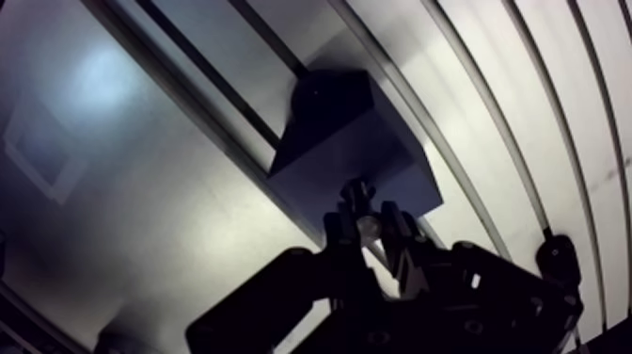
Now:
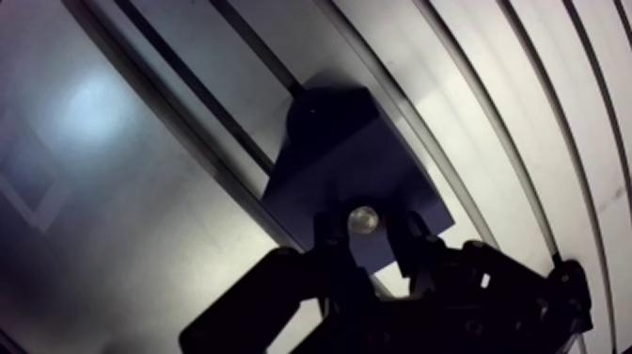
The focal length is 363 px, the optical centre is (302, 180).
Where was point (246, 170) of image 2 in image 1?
[254, 145]
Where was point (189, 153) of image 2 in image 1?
[199, 129]
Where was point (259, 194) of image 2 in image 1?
[266, 167]
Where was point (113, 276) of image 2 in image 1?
[128, 242]
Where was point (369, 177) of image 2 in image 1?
[364, 157]
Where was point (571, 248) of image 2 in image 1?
[562, 223]
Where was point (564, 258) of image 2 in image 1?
[555, 233]
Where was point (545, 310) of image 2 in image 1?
on the gripper
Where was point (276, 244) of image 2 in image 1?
[281, 211]
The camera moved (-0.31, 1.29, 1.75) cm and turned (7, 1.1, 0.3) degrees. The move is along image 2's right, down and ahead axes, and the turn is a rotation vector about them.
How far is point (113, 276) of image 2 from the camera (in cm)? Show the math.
Same point in image 1: (128, 242)
Lens distortion: too large to triangulate
Depth by eye ≈ 29.9 cm
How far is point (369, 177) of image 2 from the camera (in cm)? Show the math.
Same point in image 1: (364, 157)
Lens distortion: small
Corrected for the turn = (364, 157) rotated by (-7, -1.1, -0.3) degrees = (357, 201)
Shift in y = 201 - 177 = 24 px
Pixels from centre = 201 - 180 = 21 px
Depth = (focal length · move down - pixels from centre · move ahead) / shift = (363 · 1.29 - 21 · 1.75) / 24 = (468.27 - 36.75) / 24 = 431.52 / 24 = 18.0 cm
